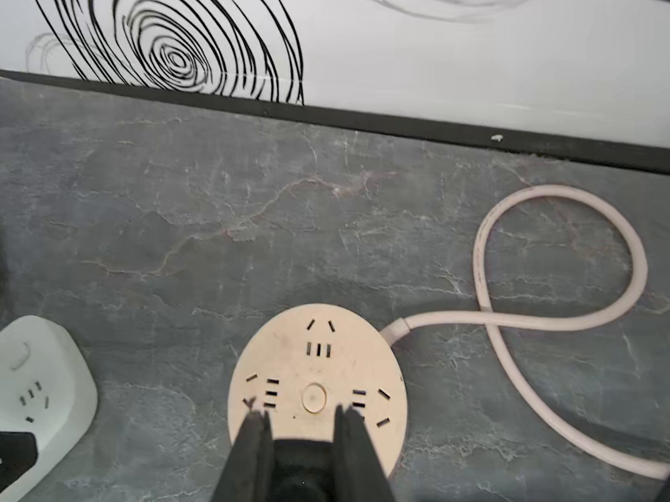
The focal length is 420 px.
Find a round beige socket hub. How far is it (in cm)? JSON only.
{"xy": [315, 371], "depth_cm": 25.8}
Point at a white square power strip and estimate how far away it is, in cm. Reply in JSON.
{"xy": [12, 390], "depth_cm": 29.2}
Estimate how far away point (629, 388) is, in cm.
24.4
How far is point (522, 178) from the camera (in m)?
0.322
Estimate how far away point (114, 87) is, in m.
0.505
